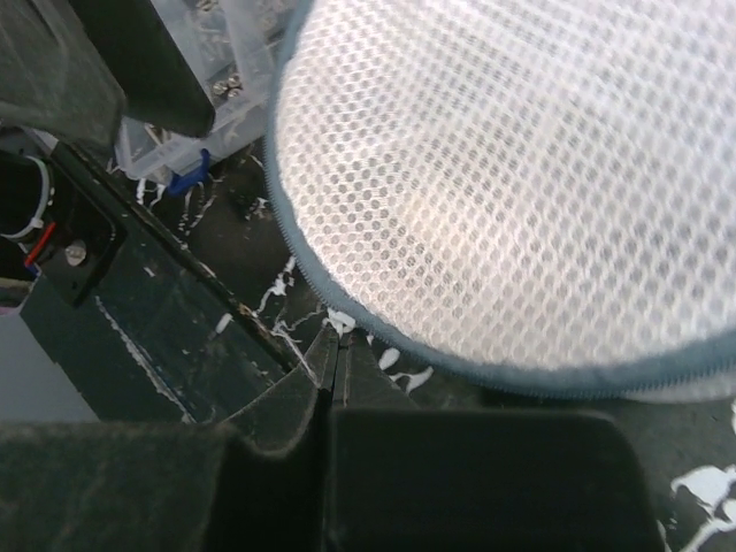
Prompt: In this picture, how far from the camera is the spot at pixel 504,365?
Response: approximately 4.8 inches

Prompt: In this picture, how far from the camera is the spot at pixel 292,81?
Response: approximately 6.1 inches

Prompt: In this picture, how far from the camera is the spot at pixel 421,469?
Response: approximately 1.2 inches

Prompt: In this picture, how far from the camera is the spot at pixel 39,515?
Response: approximately 1.2 inches

Prompt: In this picture, how far from the camera is the spot at pixel 20,285?
Response: approximately 15.5 inches

Prompt: In this picture, how far from the camera is the spot at pixel 186,257?
Response: approximately 12.7 inches

Prompt: Can you tell how far the spot at pixel 123,205 is from the camera?
Response: approximately 14.1 inches

Prompt: distance from the spot at pixel 421,469 to the spot at pixel 292,81?
Response: approximately 5.8 inches

